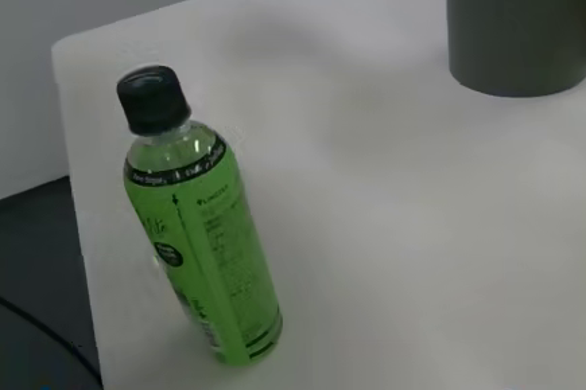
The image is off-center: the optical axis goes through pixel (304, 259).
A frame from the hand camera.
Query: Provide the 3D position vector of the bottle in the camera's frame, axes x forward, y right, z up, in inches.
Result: (10.7, -2.3, 1.4)
